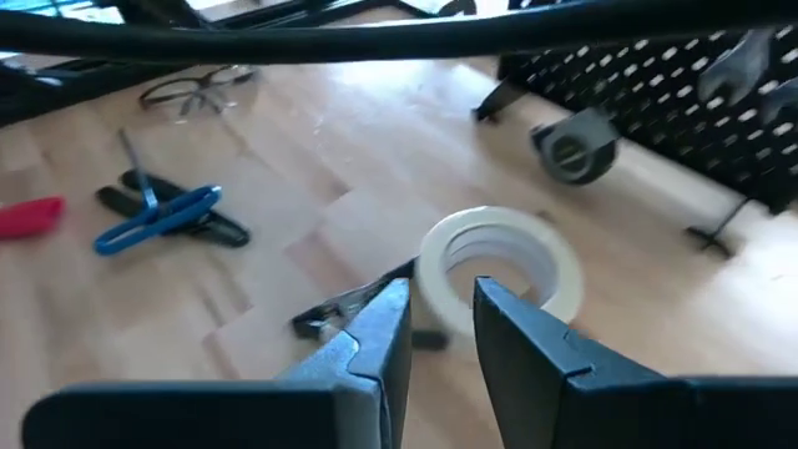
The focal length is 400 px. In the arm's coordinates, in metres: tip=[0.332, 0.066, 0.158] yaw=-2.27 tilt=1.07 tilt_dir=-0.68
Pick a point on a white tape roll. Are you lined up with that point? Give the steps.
White tape roll: at (499, 268)
Spot straight below the gripper: (430, 447)
Gap right in the image ≈ 0.061 m
Gap up in the image ≈ 0.132 m
Image right, in the arm's axes = (cos(yaw), sin(yaw)) = (cos(-2.27), sin(-2.27)) = (-0.644, -0.765)
Image up, in the arm's axes = (-sin(yaw), cos(yaw)) = (0.765, -0.644)
Move = gap right × image right + gap up × image up = 0.061 × (-0.644, -0.765) + 0.132 × (0.765, -0.644) = (0.062, -0.132) m
Goal = tip + move = (0.332, 0.066) + (0.062, -0.132) = (0.394, -0.066) m
Length of the move = √(0.062² + (-0.132)²) = 0.146 m
Lined up (within 0.02 m)? 0.146 ≥ 0.02, so no
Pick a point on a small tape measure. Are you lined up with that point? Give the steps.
Small tape measure: at (574, 147)
Spot straight below the gripper: (430, 447)
Gap right in the image ≈ 0.126 m
Gap up in the image ≈ 0.213 m
Image right, in the arm's axes = (cos(yaw), sin(yaw)) = (cos(-2.27), sin(-2.27)) = (-0.644, -0.765)
Image up, in the arm's axes = (-sin(yaw), cos(yaw)) = (0.765, -0.644)
Move = gap right × image right + gap up × image up = 0.126 × (-0.644, -0.765) + 0.213 × (0.765, -0.644) = (0.082, -0.234) m
Goal = tip + move = (0.332, 0.066) + (0.082, -0.234) = (0.414, -0.168) m
Length of the move = √(0.082² + (-0.234)²) = 0.248 m
Lined up (within 0.02 m)? 0.248 ≥ 0.02, so no
